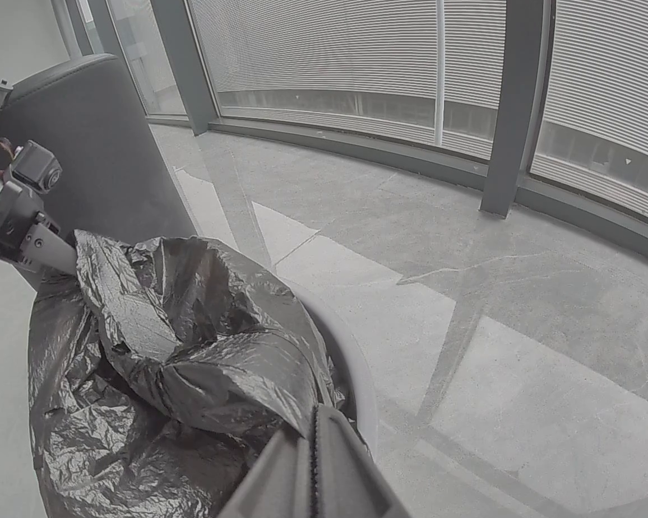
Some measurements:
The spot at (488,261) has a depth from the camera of 46.3 cm.
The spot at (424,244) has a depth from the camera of 51.3 cm.
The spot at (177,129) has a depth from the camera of 144.4 cm.
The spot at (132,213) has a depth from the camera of 34.8 cm.
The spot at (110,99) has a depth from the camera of 28.0 cm.
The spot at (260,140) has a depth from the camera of 104.5 cm.
